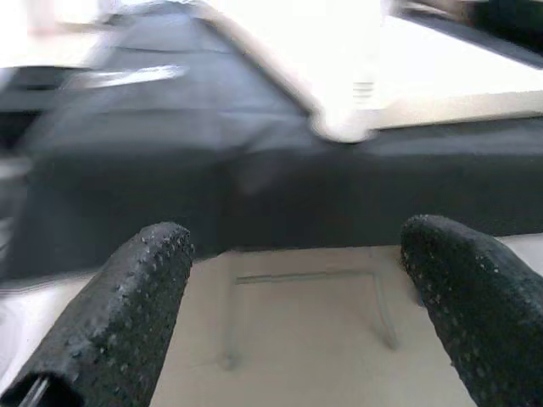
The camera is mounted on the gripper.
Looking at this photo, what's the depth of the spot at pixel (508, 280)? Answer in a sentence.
Along the camera's viewing axis, the spot at pixel (508, 280) is 65 millimetres out.

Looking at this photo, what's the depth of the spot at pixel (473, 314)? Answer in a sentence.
Along the camera's viewing axis, the spot at pixel (473, 314) is 70 millimetres out.

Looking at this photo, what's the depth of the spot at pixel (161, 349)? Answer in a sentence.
Along the camera's viewing axis, the spot at pixel (161, 349) is 75 millimetres out.

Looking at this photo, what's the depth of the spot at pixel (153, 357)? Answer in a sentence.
Along the camera's viewing axis, the spot at pixel (153, 357) is 70 millimetres out.

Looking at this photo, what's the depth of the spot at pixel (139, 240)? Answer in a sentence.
Along the camera's viewing axis, the spot at pixel (139, 240) is 80 millimetres out.

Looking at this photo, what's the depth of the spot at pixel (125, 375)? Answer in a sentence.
Along the camera's viewing axis, the spot at pixel (125, 375) is 61 millimetres out.

